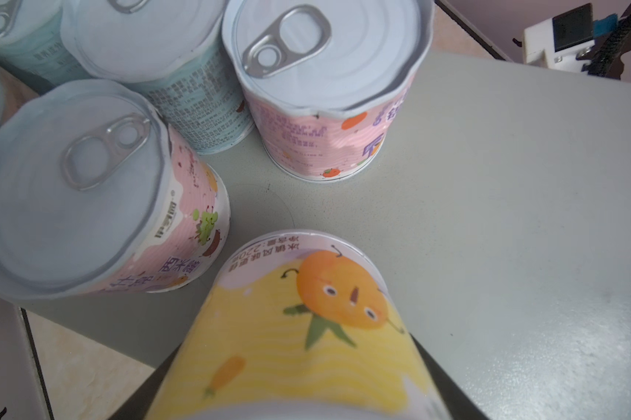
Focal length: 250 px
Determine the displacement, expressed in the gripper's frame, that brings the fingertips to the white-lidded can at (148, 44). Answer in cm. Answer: left: 5.4 centimetres, up: 9.8 centimetres and forward: 5.0 centimetres
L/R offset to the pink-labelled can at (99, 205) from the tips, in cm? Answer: left: 6.2 centimetres
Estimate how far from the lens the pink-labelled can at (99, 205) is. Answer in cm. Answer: 8.0 centimetres
